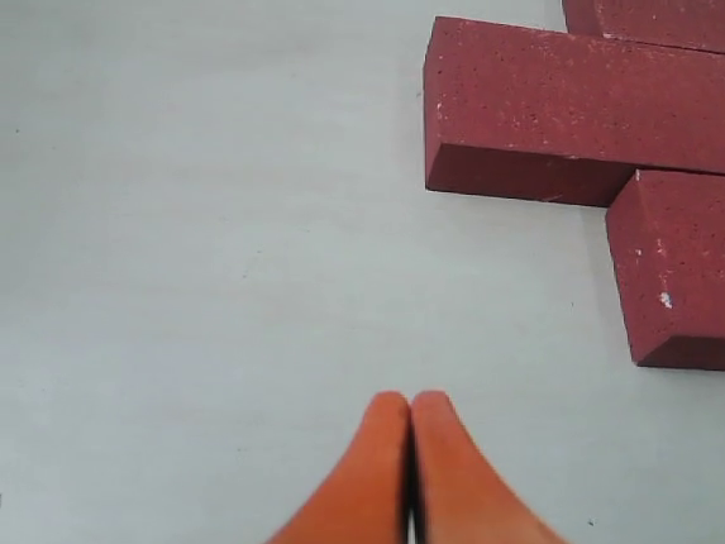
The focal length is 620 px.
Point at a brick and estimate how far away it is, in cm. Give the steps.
Position in the image: (710, 249)
Edge pixels: (707, 176), (707, 368)
Size in pixels = 368 − 176 = 192 px
Actual size ≈ 12.4 cm
Distance = focal length × actual size ÷ size in pixels = 620 × 12.4 ÷ 192 = 40.0 cm
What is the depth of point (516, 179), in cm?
42.1
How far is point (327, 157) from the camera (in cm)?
43.1
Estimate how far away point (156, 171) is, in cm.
40.3
